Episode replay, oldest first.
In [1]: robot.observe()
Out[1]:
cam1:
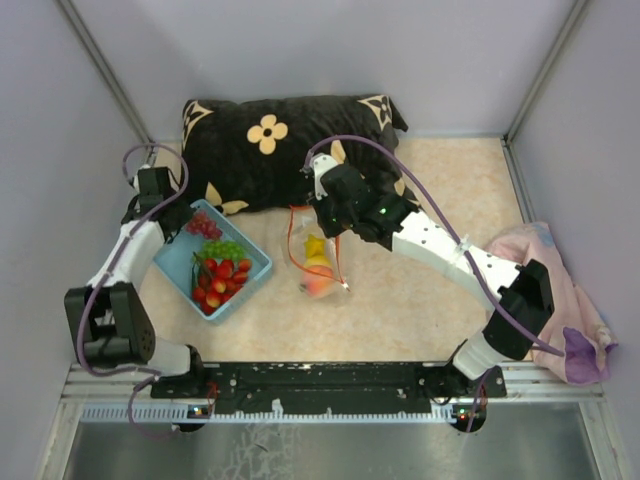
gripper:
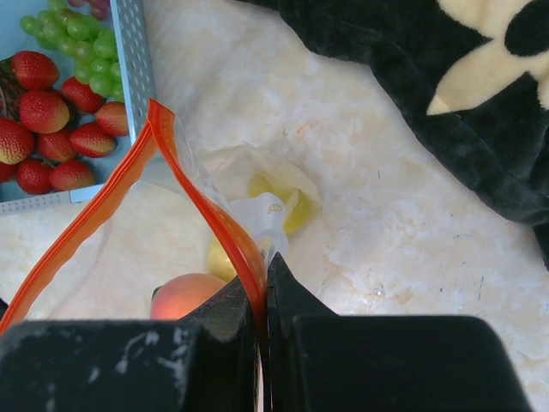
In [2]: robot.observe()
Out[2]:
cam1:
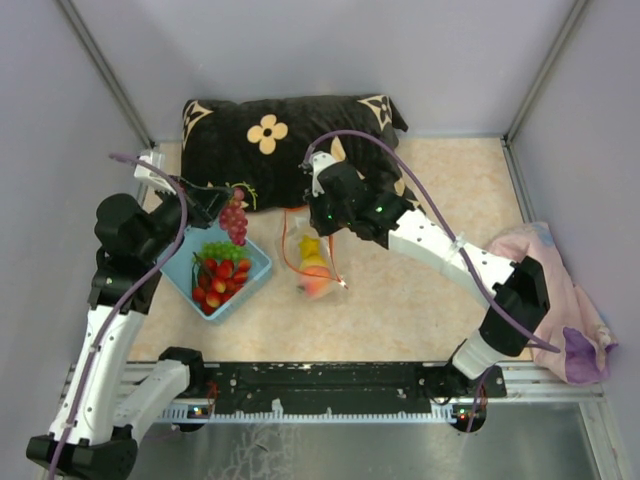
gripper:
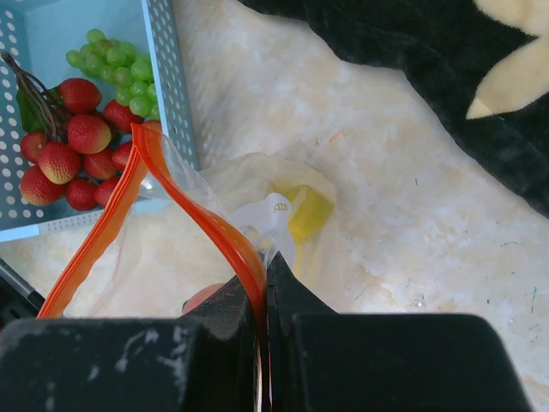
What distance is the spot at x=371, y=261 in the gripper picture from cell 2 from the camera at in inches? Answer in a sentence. It's 13.3 in away.
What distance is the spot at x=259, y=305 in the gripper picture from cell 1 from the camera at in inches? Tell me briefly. 3.4 in, roughly.
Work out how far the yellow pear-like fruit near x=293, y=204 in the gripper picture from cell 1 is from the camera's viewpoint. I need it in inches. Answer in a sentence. The depth is 12.9 in.
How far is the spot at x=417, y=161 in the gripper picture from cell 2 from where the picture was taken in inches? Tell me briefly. About 13.0 in.
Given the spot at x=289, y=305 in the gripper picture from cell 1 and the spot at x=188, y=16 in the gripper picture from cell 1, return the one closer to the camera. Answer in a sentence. The nearer one is the spot at x=289, y=305 in the gripper picture from cell 1.
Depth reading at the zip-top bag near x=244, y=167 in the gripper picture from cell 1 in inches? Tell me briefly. About 13.5 in from the camera.
